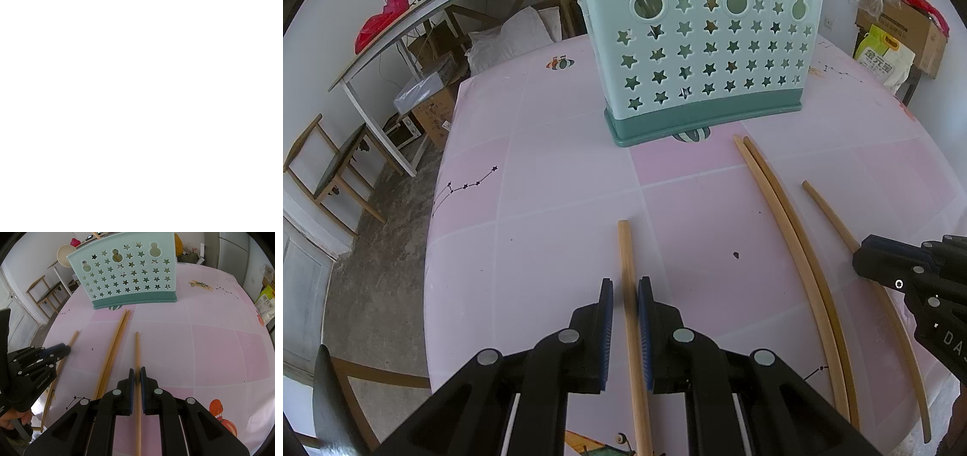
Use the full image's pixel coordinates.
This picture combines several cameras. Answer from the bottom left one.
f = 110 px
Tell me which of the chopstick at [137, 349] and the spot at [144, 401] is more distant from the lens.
The chopstick at [137, 349].
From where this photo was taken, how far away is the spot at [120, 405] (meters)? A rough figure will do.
Approx. 0.07 meters.
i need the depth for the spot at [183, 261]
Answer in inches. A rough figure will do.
Approx. 44 inches.
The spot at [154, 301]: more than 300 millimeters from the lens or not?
No.
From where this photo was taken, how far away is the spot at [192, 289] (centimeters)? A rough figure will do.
Approx. 20 centimeters.
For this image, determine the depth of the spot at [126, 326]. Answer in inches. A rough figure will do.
Approx. 7 inches.
